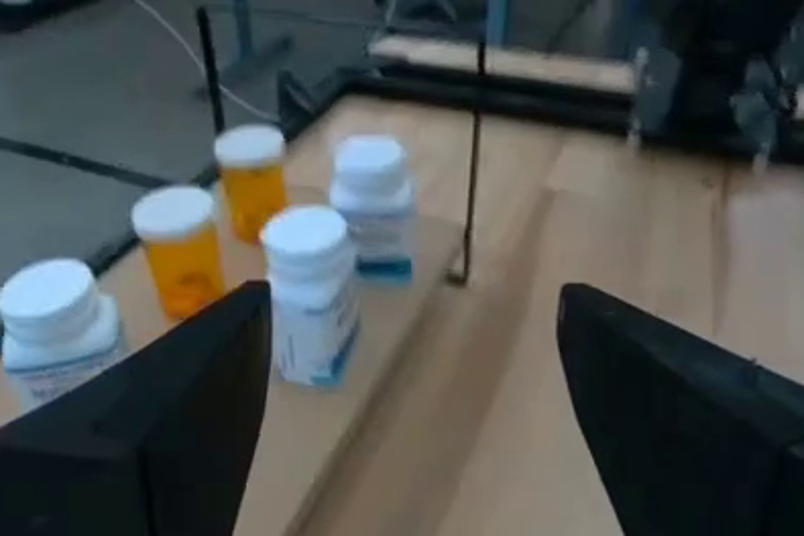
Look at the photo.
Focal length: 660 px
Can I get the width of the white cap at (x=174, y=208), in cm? 4.6 cm.
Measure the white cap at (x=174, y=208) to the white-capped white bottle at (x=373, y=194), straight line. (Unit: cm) 11.0 cm.
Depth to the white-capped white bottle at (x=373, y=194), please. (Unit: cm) 36.6 cm.
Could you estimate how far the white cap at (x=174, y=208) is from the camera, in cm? 36.2 cm.
